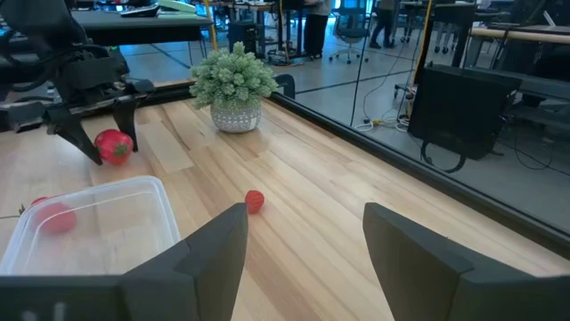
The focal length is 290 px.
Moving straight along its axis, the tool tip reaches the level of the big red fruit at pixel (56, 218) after 5.8in.
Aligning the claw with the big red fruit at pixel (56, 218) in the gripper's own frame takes 9.2in left and 3.7in down.
